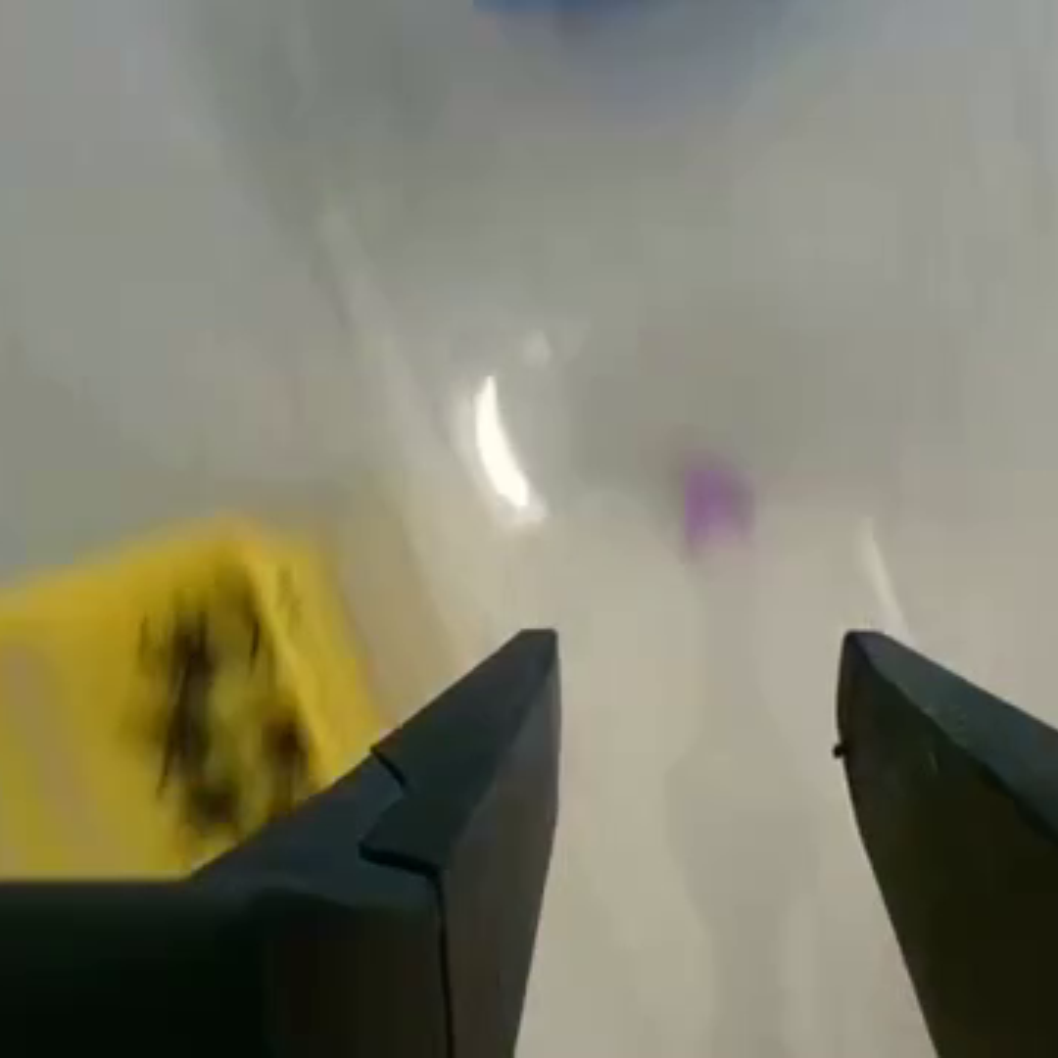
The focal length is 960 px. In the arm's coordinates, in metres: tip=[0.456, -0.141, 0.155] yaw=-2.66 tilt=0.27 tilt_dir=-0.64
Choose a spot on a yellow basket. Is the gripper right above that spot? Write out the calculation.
Yellow basket: at (110, 692)
Where the gripper would land: (737, 526)
Error right in the picture ≈ -0.178 m
Error up in the picture ≈ -0.050 m
Picture right, in the arm's axes = (cos(yaw), sin(yaw)) = (cos(-2.66), sin(-2.66)) = (-0.886, -0.463)
Picture up, in the arm's axes = (-sin(yaw), cos(yaw)) = (0.463, -0.886)
Move = error right · picture right + error up · picture up = -0.178 · (-0.886, -0.463) + (-0.050) · (0.463, -0.886) = (0.135, 0.127) m
Goal = tip + move = (0.456, -0.141) + (0.135, 0.127) = (0.591, -0.014) m
Length of the move = √(0.135² + 0.127²) = 0.185 m
Lined up (within 0.02 m)? 0.185 ≥ 0.02, so no
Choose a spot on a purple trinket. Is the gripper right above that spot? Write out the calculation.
Purple trinket: at (709, 504)
Where the gripper would land: (737, 526)
Error right in the picture ≈ -0.007 m
Error up in the picture ≈ 0.006 m
Picture right, in the arm's axes = (cos(yaw), sin(yaw)) = (cos(-2.66), sin(-2.66)) = (-0.886, -0.463)
Picture up, in the arm's axes = (-sin(yaw), cos(yaw)) = (0.463, -0.886)
Move = error right · picture right + error up · picture up = -0.007 · (-0.886, -0.463) + 0.006 · (0.463, -0.886) = (0.009, -0.002) m
Goal = tip + move = (0.456, -0.141) + (0.009, -0.002) = (0.465, -0.143) m
Length of the move = √(0.009² + (-0.002)²) = 0.009 m
Lined up (within 0.02 m)? 0.009 < 0.02, so yes
